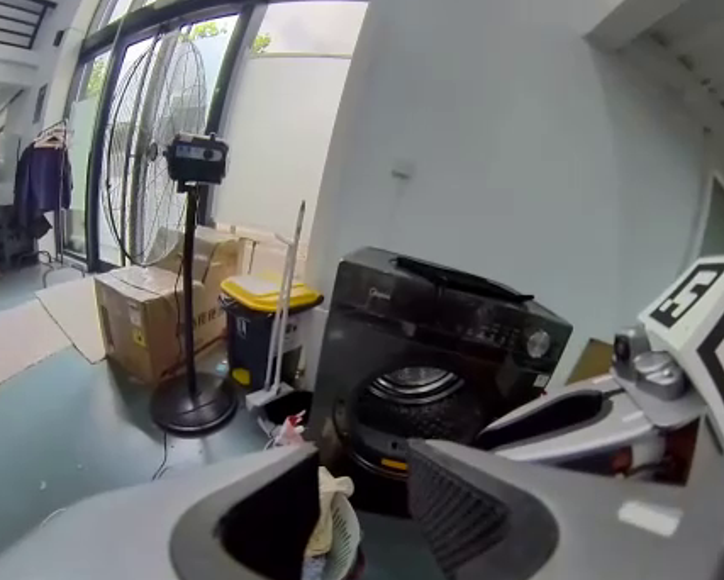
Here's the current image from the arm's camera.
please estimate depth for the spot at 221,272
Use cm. Around 131.4 cm.
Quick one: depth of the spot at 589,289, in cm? Around 112.5 cm.
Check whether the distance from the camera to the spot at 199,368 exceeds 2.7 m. Nope.
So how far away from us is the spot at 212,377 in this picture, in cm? Around 114.3 cm.
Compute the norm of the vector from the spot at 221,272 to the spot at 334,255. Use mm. Around 648 mm.
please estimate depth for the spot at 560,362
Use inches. Around 48.8 in.
